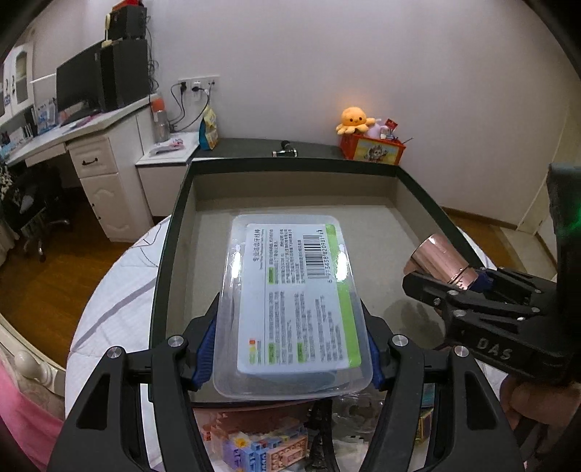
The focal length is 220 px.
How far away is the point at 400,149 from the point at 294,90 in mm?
665

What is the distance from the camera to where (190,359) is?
0.066 m

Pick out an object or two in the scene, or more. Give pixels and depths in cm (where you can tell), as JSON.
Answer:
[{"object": "orange plush octopus", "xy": [354, 120], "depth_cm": 99.5}, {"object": "large open tray", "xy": [170, 254], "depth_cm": 14.7}, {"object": "clear plastic box", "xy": [291, 309]}]

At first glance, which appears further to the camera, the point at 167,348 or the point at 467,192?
the point at 467,192

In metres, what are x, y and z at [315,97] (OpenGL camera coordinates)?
(0.170, 0.788, -1.059)

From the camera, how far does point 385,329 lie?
81 millimetres

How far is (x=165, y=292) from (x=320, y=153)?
1159 mm

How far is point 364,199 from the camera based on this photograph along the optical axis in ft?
0.965

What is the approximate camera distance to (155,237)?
21.9cm

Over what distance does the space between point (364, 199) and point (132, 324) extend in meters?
0.308

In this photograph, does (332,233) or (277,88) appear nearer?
(332,233)

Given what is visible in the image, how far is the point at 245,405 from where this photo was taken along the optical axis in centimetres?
8.6

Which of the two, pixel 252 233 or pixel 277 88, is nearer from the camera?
pixel 252 233

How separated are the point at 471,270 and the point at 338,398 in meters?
0.137

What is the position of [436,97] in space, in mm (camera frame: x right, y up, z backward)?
(964, 905, -966)

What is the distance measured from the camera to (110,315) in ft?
0.483

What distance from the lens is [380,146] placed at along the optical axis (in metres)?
1.047

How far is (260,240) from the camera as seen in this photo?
0.102 metres
